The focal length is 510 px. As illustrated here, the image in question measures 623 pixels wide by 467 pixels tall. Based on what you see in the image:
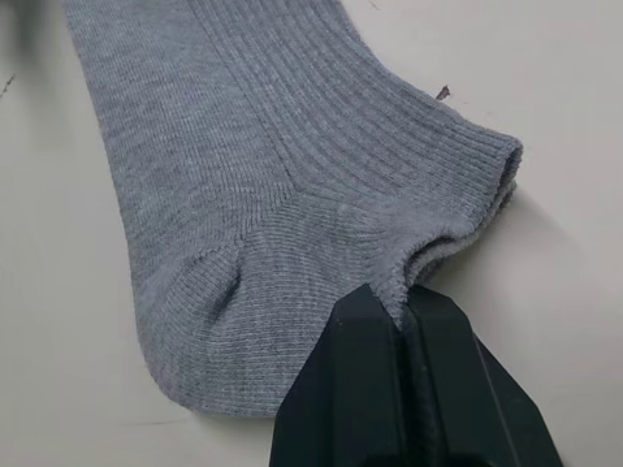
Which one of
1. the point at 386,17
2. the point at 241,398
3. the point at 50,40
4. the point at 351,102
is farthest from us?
the point at 50,40

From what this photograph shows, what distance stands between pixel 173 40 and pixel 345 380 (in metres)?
0.14

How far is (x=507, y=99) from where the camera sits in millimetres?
138

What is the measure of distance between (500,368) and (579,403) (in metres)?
0.05

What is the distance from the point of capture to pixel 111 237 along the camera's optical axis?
0.485ft

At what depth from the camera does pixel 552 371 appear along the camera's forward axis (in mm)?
105

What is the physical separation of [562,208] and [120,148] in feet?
0.39

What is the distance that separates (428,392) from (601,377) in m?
0.06

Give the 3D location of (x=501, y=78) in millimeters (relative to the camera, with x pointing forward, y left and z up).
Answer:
(143, -55, 44)

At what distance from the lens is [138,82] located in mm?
157

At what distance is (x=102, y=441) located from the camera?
12.3 cm

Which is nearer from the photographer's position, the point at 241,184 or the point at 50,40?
the point at 241,184

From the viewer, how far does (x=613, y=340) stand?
0.11 meters

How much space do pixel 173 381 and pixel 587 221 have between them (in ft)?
0.33

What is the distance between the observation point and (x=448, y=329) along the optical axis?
0.234 ft

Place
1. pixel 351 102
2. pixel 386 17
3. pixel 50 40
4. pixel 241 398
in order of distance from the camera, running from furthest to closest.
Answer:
1. pixel 50 40
2. pixel 386 17
3. pixel 351 102
4. pixel 241 398

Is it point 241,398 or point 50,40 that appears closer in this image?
point 241,398

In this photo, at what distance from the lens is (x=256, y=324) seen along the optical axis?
0.10 m

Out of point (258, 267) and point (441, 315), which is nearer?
point (441, 315)

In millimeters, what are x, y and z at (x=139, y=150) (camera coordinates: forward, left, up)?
(143, 47, 23)

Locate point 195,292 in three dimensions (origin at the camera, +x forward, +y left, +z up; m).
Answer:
(0.113, 0.025, -0.013)

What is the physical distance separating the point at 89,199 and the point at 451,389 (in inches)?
5.24

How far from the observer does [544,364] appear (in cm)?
10.6
